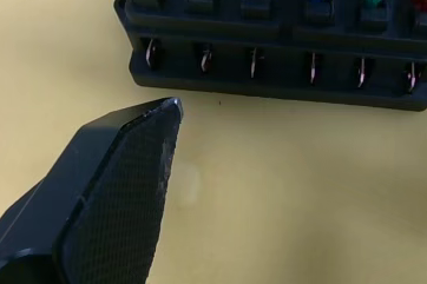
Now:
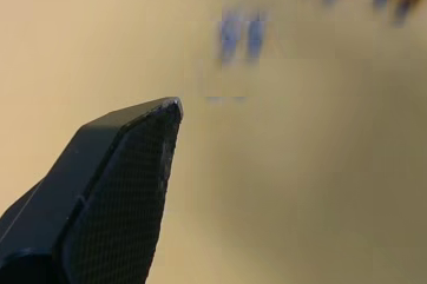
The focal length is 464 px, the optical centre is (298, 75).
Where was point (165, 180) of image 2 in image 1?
on the gripper
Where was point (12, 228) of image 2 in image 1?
on the gripper
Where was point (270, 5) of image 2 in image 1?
out of view
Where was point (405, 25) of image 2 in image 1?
out of view
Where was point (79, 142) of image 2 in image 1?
on the gripper
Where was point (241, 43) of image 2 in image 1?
out of view
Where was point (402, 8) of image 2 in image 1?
out of view
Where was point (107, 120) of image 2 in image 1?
on the gripper
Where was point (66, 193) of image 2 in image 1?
on the gripper
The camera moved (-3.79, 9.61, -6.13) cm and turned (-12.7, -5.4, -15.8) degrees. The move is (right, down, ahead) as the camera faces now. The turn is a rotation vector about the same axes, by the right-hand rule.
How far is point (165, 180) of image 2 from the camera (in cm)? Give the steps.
Match in image 1: it moves with the camera, so can't triangulate
Estimated depth ≈ 9.4 cm
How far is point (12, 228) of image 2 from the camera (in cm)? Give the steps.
Match in image 1: it moves with the camera, so can't triangulate
Estimated depth ≈ 5.8 cm
